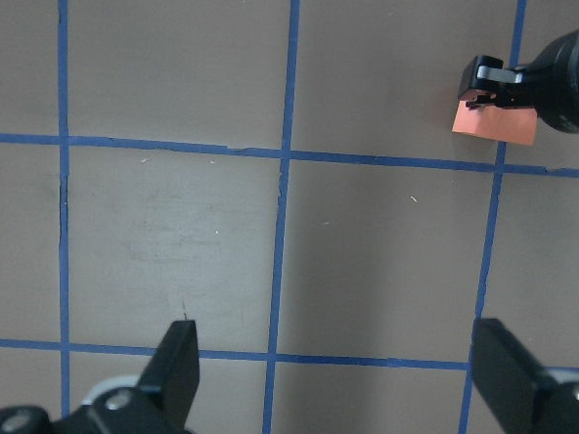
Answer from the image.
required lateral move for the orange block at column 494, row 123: right
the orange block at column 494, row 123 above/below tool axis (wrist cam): 6.9 cm up
